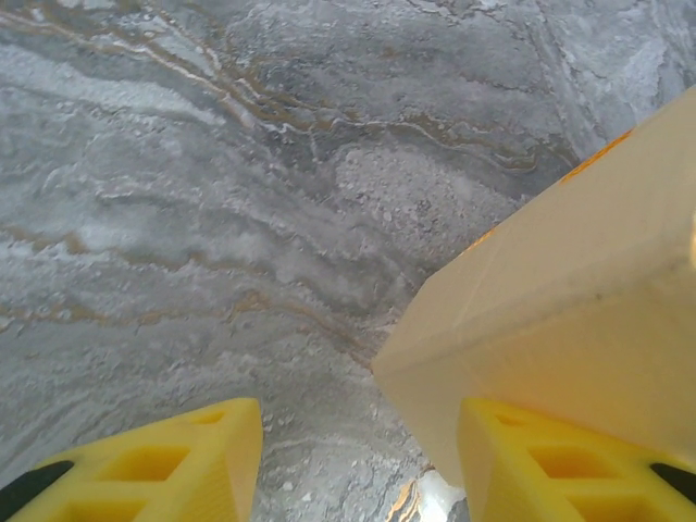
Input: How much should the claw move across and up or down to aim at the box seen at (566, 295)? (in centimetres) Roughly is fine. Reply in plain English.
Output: For the TCP to aim directly at the box seen at (566, 295), the required in-plane correction is 3 centimeters right and 4 centimeters up.
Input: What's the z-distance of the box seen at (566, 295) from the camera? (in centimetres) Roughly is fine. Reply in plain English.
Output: The estimated depth of the box seen at (566, 295) from the camera is 7 centimeters.
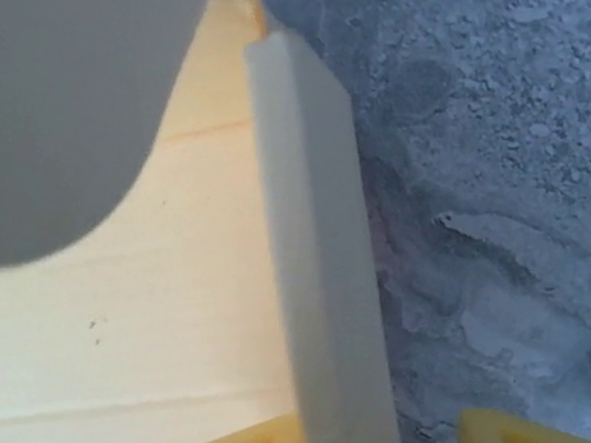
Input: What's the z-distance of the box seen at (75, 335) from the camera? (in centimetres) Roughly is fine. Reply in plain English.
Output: The estimated depth of the box seen at (75, 335) from the camera is 12 centimeters.
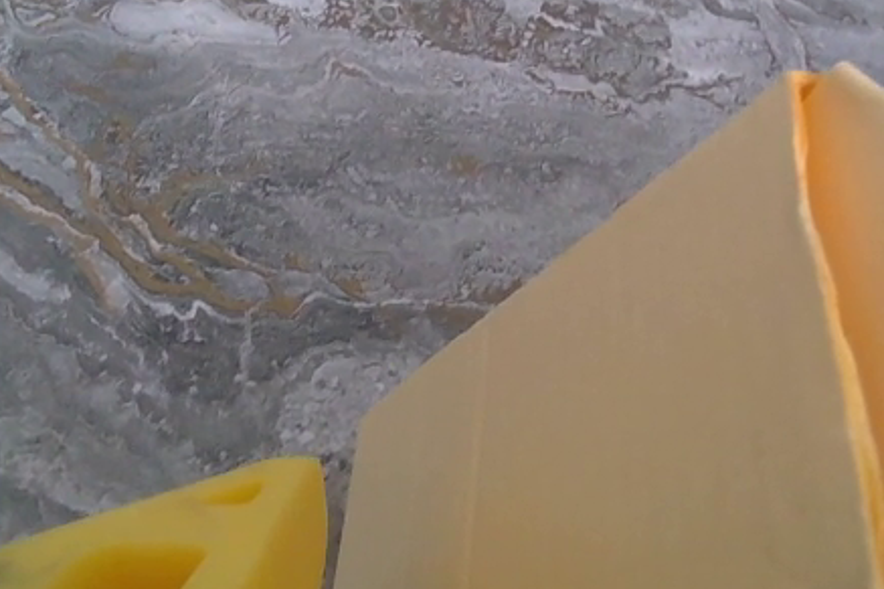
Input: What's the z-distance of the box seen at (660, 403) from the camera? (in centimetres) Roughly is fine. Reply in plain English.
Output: The estimated depth of the box seen at (660, 403) from the camera is 6 centimeters.
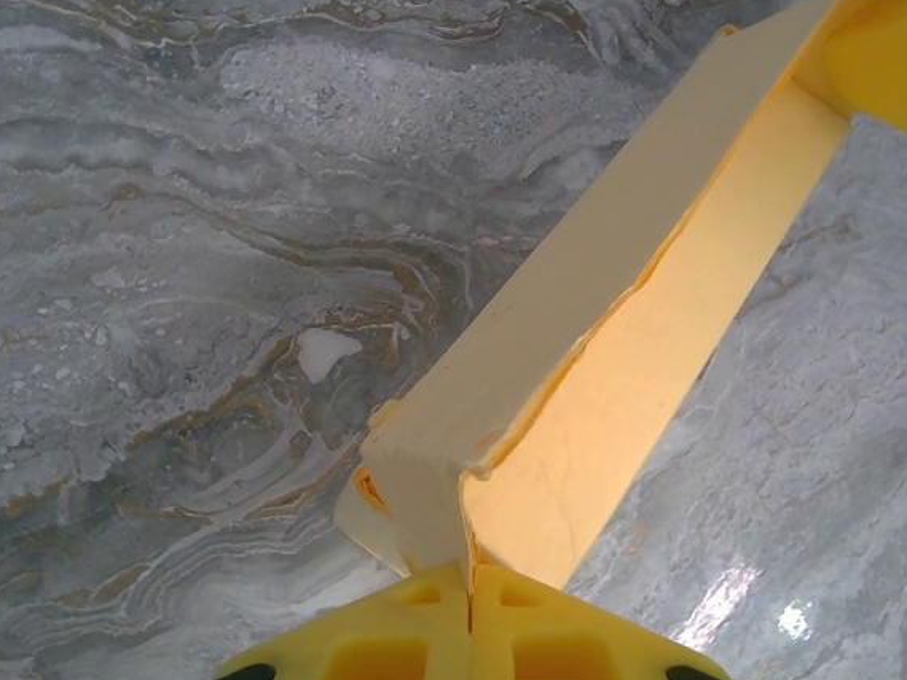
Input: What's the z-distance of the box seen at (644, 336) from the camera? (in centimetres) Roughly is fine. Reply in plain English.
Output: The estimated depth of the box seen at (644, 336) from the camera is 13 centimeters.
